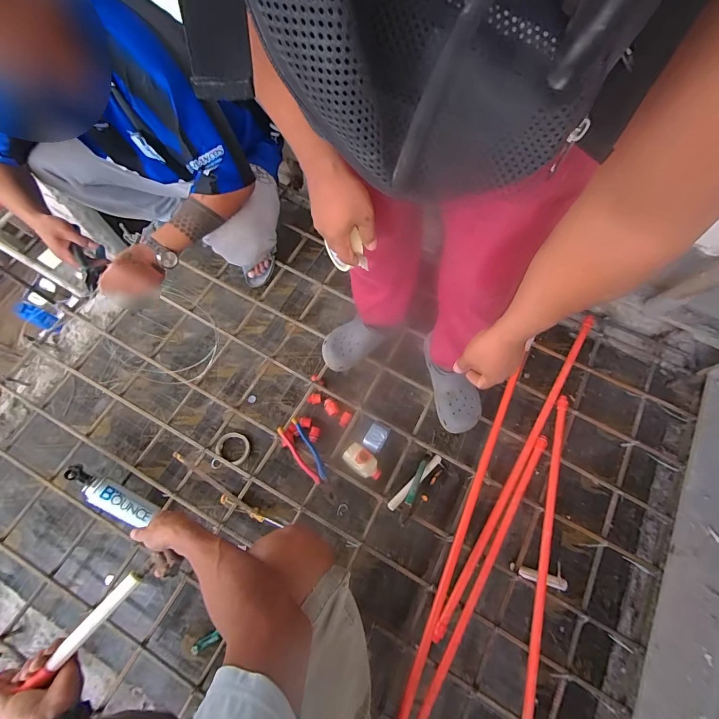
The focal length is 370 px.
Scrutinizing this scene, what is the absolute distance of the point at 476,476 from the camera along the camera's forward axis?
0.963 metres

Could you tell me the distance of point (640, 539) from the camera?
3.395 feet

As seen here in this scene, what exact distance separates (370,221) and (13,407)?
133.3cm

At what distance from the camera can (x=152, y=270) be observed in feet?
2.502

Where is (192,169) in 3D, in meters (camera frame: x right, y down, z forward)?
(-0.340, -0.386, 0.751)

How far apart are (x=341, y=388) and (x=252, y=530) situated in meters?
0.455

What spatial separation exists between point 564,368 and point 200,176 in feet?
3.476

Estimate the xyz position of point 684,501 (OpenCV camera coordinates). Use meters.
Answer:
(0.793, 0.347, 0.902)

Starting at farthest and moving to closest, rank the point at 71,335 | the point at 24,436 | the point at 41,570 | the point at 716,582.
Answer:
the point at 71,335, the point at 24,436, the point at 41,570, the point at 716,582

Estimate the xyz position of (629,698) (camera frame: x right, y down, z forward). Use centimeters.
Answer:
(60.6, 76.1, 83.0)

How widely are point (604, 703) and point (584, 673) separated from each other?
58 millimetres

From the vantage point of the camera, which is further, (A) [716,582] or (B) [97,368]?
(B) [97,368]

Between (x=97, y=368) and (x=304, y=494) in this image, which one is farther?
(x=97, y=368)

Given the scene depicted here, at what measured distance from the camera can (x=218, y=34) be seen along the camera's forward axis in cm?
18.1

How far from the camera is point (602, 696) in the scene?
0.854 metres

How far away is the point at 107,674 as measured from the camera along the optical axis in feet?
2.979

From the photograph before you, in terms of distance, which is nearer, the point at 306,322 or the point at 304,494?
the point at 304,494

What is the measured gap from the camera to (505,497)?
96.0 cm

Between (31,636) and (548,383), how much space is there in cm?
155.6

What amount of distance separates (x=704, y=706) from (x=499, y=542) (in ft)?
1.482

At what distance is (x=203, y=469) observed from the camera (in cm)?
102.5

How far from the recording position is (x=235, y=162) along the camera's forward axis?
2.554ft

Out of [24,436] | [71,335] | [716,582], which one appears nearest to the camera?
[716,582]
